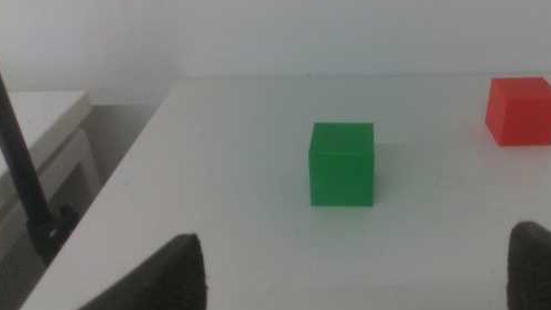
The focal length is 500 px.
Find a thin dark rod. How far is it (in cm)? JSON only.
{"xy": [15, 148], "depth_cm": 37.6}
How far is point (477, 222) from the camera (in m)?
0.391
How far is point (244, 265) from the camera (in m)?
0.352
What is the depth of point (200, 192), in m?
0.429
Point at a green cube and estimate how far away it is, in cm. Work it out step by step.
Position in the image: (344, 163)
Opposite edges: (341, 123), (341, 205)
Apparent size = 205 - 123 = 82 px
True size: about 6.9 cm
Distance from the camera = focal length * true size / apparent size = 500 * 6.9 / 82 = 42.1 cm
